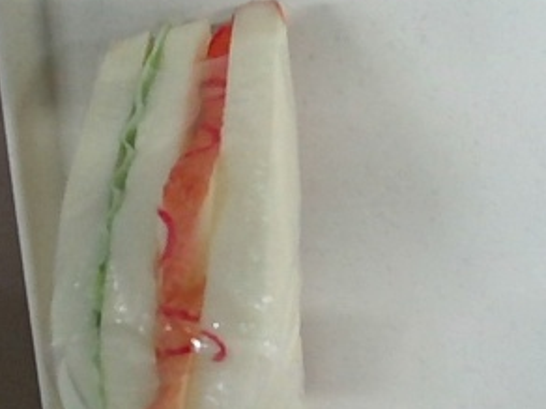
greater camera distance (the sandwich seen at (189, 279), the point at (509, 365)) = the point at (509, 365)
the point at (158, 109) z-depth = 16.4 cm
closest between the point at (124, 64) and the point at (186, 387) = the point at (186, 387)
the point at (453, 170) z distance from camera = 20.6 cm
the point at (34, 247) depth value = 22.1 cm
